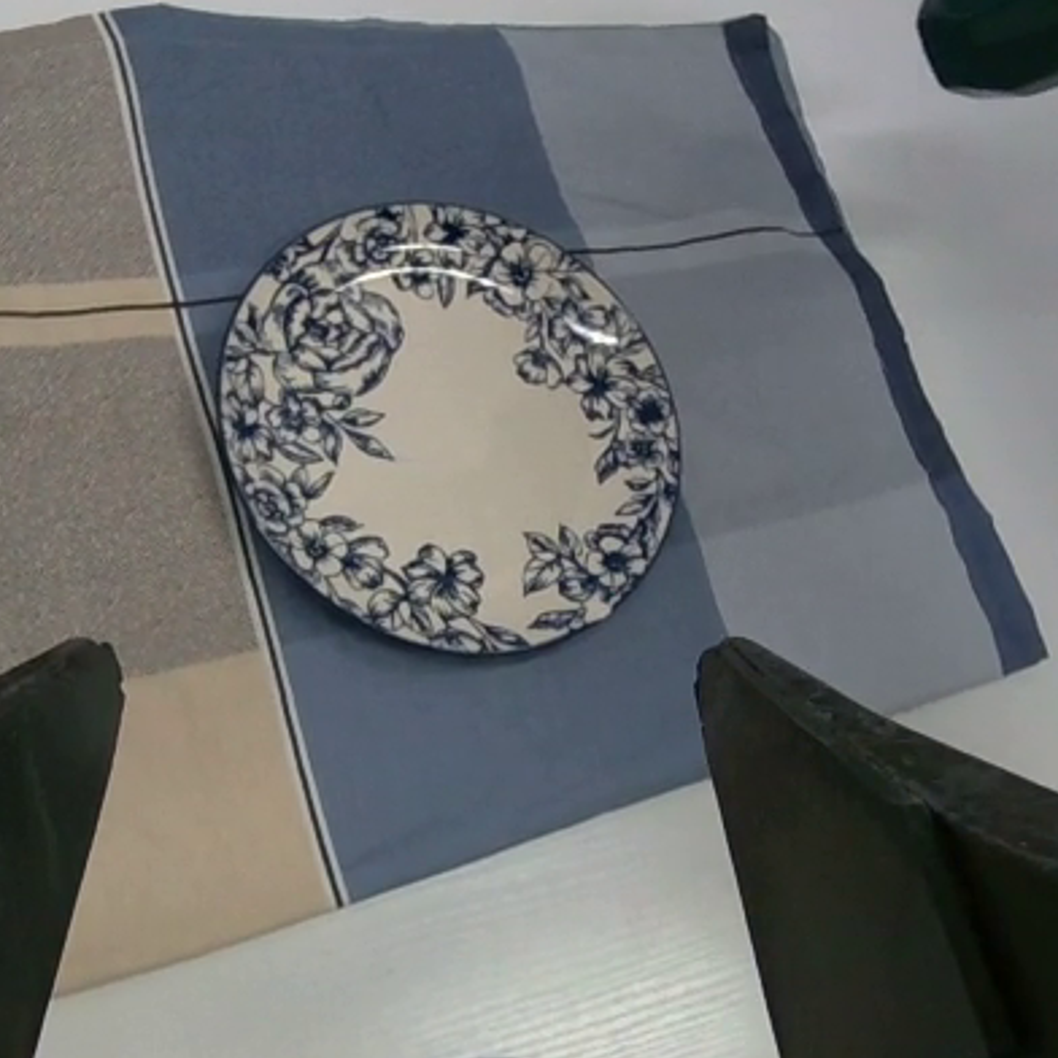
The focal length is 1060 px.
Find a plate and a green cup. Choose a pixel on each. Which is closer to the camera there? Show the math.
Plate: at (452, 438), depth ≈ 47.6 cm
Green cup: at (1045, 1), depth ≈ 43.0 cm
Depths: 43.0 < 47.6
Closer to the camera: green cup
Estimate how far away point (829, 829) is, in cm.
10.2
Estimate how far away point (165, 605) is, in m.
0.416
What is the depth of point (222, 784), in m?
0.404
